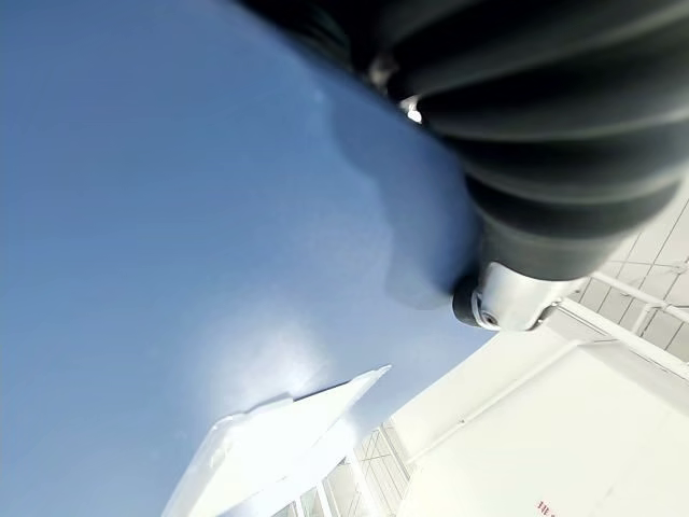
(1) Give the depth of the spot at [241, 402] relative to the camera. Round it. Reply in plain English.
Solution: The camera is 11 cm from the spot at [241, 402].
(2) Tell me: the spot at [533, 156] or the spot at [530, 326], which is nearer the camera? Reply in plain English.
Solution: It looks like the spot at [533, 156] is nearer.
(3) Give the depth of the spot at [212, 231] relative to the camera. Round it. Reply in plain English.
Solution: It's about 7 cm away.
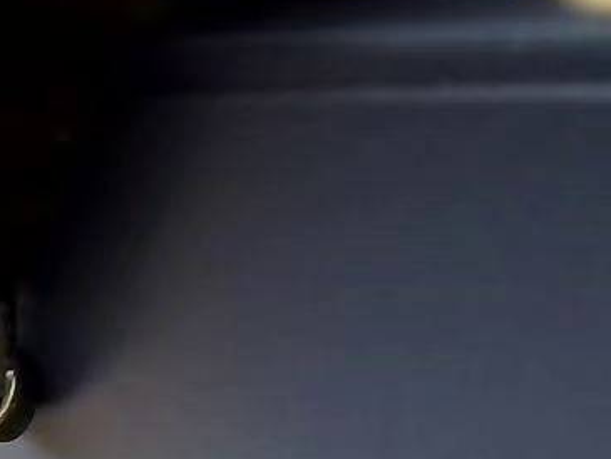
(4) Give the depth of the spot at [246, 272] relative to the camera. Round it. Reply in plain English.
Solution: The camera is 7 cm from the spot at [246, 272].
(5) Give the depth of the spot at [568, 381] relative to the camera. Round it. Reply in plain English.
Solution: It's about 7 cm away.
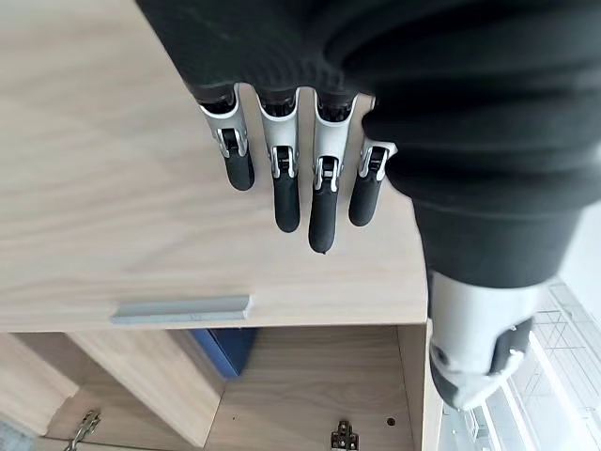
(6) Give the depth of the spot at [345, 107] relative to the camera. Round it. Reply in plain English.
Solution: The camera is 12 cm from the spot at [345, 107].
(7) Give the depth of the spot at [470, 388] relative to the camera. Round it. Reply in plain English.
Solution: It's about 9 cm away.
